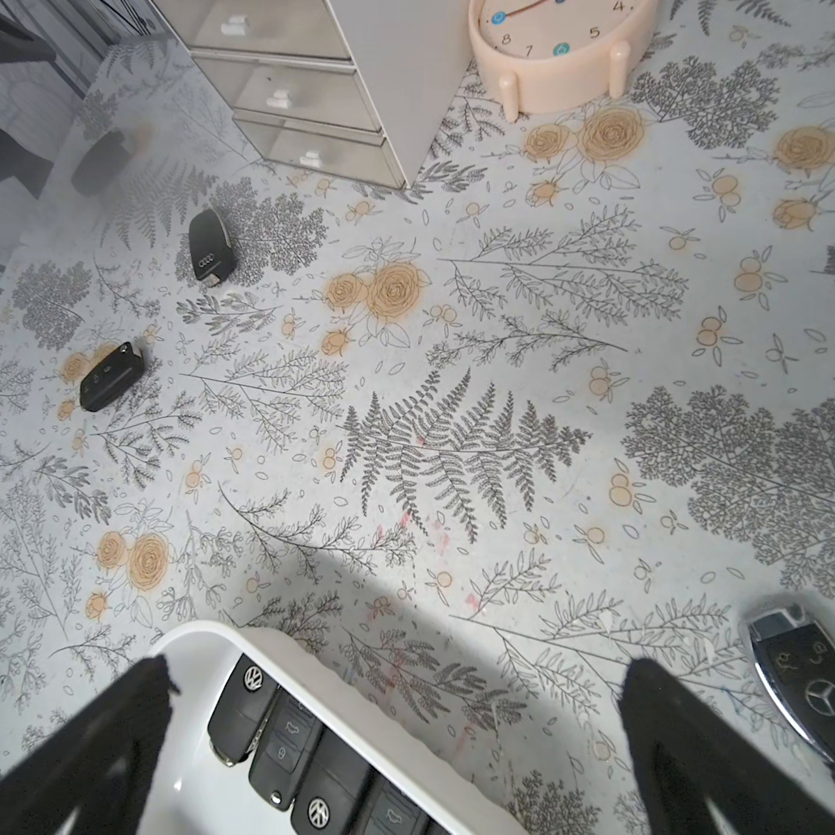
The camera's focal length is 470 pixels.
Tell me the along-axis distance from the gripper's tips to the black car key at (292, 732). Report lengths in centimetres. 10.1
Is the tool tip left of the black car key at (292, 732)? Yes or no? No
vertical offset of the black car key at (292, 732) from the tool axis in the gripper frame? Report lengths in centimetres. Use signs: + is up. -18.0
